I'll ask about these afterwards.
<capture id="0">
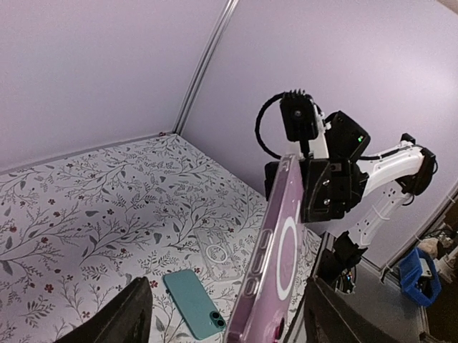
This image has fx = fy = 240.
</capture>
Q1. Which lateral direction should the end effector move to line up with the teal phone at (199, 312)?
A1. left

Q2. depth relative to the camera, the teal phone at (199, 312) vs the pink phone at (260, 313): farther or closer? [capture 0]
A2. farther

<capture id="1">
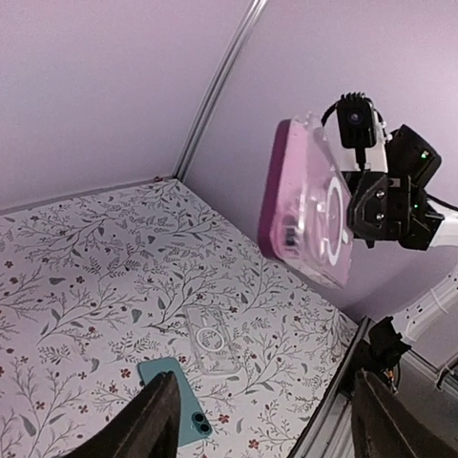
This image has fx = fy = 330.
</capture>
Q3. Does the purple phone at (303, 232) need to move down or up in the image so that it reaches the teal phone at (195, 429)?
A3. down

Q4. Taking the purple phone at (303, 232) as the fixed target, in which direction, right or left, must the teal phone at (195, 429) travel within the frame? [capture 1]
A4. right

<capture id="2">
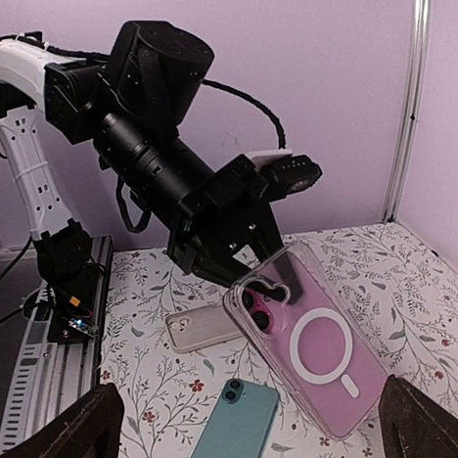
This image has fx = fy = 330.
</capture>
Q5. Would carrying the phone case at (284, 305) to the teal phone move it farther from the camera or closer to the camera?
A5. farther

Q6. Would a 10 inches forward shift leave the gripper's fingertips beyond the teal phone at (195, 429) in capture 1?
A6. yes

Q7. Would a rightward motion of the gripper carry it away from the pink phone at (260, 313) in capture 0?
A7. no

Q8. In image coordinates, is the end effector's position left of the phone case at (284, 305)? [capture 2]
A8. yes

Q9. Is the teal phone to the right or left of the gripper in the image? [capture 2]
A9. left

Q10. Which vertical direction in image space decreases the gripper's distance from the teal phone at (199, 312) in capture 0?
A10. down

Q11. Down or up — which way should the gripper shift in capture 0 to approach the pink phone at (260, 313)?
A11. down

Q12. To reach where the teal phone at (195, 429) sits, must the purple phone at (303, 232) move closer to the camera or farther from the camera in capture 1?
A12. farther

